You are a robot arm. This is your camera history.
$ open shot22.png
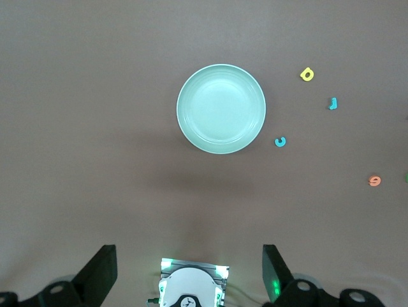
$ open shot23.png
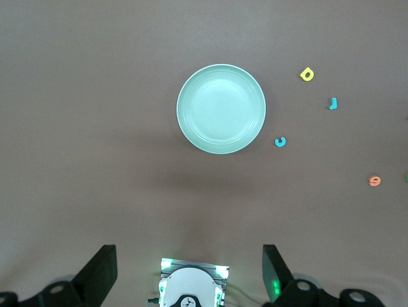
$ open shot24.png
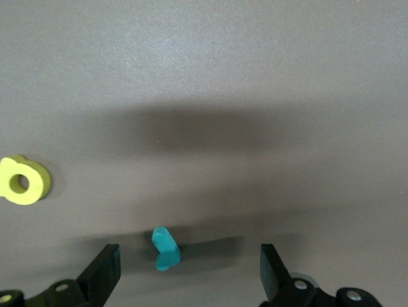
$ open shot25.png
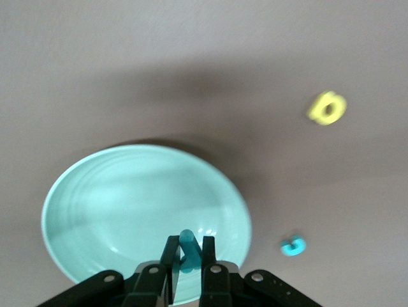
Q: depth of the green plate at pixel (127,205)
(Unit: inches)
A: 9.7 inches
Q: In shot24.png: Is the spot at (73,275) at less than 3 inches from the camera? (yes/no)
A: no
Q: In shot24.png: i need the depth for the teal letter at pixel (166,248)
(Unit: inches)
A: 6.0 inches
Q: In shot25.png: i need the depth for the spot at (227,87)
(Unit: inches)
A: 8.2 inches
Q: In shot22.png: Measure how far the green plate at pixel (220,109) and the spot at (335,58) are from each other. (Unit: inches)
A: 10.6 inches
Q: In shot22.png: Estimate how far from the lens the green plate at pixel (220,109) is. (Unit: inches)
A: 22.2 inches
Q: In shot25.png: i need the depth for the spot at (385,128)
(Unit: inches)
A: 9.0 inches
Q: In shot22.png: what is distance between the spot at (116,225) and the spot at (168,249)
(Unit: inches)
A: 6.2 inches
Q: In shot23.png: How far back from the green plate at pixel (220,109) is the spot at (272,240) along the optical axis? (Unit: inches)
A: 4.1 inches
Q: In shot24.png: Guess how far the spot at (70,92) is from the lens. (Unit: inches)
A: 5.2 inches
